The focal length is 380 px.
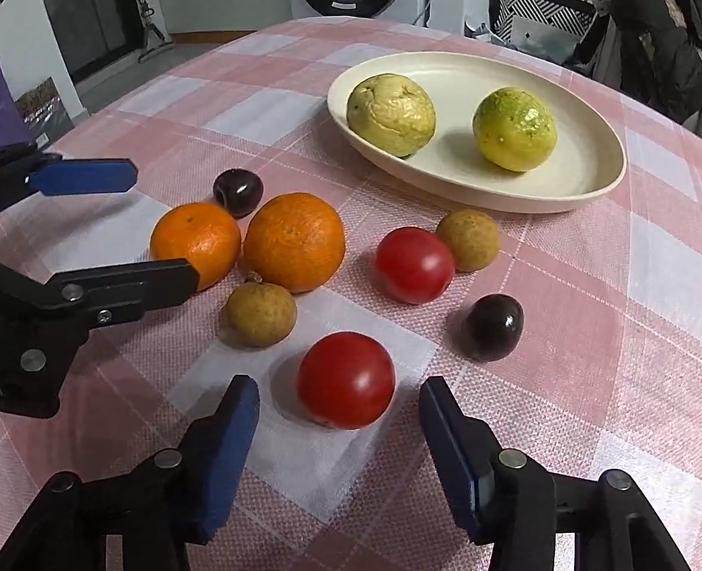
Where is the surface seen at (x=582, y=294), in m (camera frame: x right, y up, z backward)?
(0.112, -0.004, -0.158)

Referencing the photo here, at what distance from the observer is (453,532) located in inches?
4.06

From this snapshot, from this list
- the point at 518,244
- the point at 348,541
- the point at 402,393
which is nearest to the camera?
the point at 348,541

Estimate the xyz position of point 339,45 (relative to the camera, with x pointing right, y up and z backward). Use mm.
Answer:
(-11, 275, -371)

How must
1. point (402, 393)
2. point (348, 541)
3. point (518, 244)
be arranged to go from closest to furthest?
point (348, 541)
point (402, 393)
point (518, 244)

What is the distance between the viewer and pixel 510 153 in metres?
0.18

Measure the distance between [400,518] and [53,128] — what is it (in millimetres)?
1844

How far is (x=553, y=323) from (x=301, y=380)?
0.11 meters

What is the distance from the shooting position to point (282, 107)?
272 millimetres

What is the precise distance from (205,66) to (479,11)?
4.817ft

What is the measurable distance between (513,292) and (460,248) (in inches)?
1.36

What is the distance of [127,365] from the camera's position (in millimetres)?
142

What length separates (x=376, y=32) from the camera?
405 mm

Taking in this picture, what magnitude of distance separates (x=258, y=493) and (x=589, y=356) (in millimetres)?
144

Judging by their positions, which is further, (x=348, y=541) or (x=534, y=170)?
(x=534, y=170)

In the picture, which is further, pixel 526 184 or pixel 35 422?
pixel 526 184

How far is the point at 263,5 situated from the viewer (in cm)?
158.5

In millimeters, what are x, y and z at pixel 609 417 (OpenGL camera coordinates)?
(107, -53, -122)

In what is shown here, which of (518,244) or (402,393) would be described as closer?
(402,393)

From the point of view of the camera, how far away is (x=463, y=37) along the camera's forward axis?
15.80 inches

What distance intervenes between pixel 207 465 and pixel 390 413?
0.247 ft

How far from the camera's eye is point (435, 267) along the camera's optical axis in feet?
0.47

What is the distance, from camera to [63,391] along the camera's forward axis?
13.3cm
